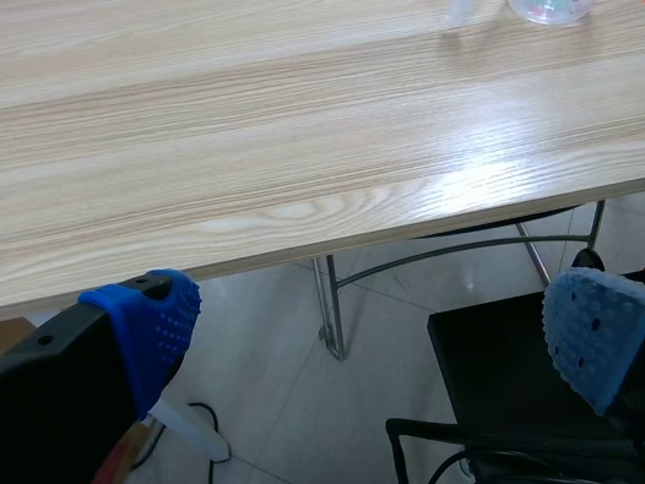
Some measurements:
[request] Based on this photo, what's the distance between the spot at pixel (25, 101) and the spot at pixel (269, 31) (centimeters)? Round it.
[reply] 22 centimeters
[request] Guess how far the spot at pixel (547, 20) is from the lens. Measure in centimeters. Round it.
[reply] 42 centimeters
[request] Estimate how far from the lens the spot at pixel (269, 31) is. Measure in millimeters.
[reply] 455 millimeters
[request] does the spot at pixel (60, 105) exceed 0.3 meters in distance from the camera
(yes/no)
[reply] Yes
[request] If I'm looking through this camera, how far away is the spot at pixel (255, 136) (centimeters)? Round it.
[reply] 37 centimeters
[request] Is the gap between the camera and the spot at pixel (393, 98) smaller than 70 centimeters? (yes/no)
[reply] Yes
